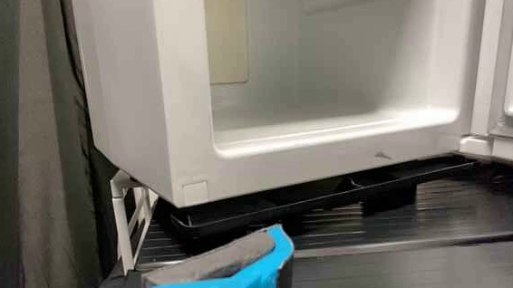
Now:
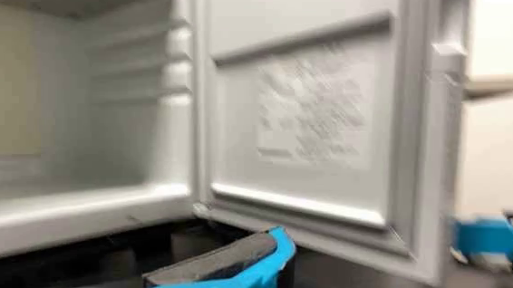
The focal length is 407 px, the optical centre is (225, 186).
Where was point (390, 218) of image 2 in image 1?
out of view
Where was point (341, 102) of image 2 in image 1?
out of view
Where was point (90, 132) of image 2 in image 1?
[303, 50]
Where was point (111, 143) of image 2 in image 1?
[329, 61]
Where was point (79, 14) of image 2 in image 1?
out of view
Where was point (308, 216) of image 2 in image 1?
out of view
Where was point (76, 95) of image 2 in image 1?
[290, 3]
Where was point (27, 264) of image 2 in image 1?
[259, 207]
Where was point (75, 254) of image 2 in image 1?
[312, 198]
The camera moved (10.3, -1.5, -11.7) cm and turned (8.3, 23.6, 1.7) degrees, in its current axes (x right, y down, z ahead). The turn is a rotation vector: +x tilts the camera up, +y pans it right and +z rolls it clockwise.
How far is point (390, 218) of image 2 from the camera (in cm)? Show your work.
Same point in image 1: out of view, so can't triangulate
Depth ≈ 36.5 cm
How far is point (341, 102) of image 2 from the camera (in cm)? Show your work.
Same point in image 1: out of view, so can't triangulate
Depth ≈ 40.3 cm
